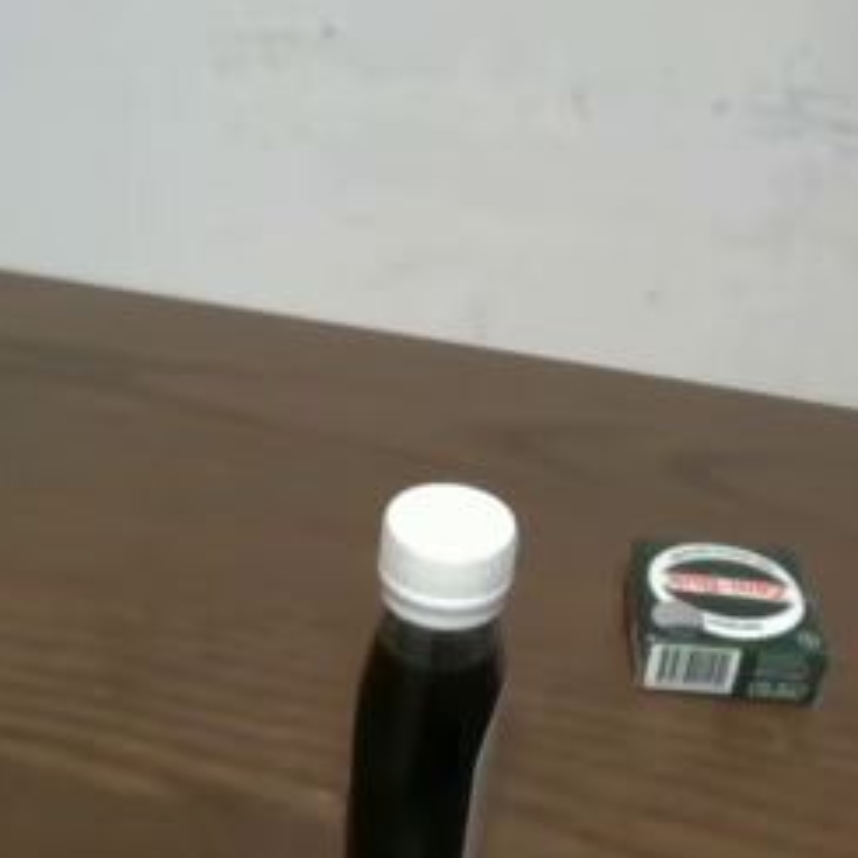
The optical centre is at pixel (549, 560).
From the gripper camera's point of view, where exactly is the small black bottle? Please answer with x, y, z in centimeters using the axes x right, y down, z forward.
(-2.7, 3.1, 25.8)
